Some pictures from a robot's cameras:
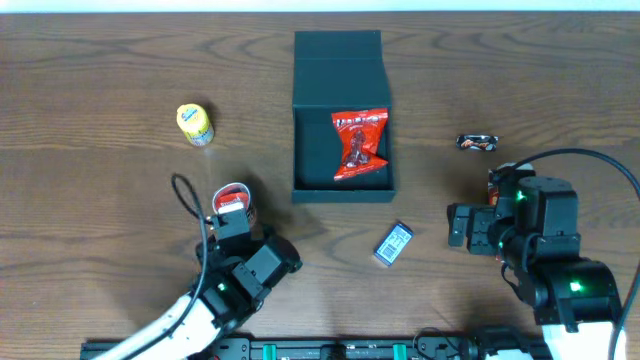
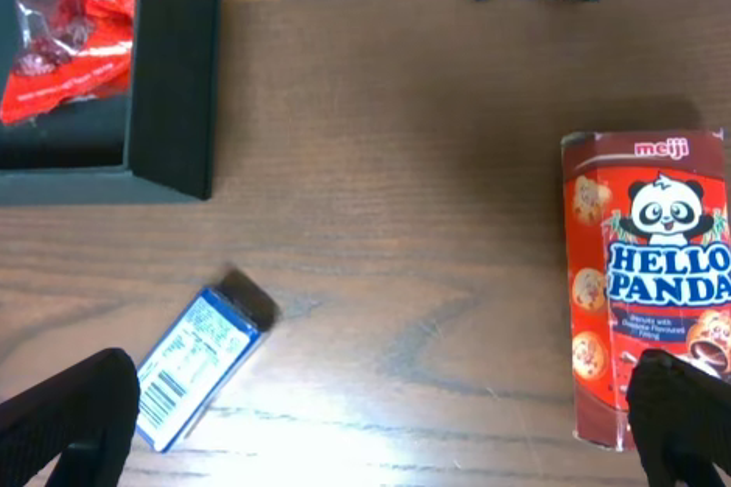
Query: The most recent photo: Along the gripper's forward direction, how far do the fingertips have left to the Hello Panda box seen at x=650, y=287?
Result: Roughly 117 mm
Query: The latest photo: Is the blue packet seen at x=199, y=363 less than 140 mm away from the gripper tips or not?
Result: No
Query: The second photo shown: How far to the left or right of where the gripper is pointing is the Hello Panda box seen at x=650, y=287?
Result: 119 mm right
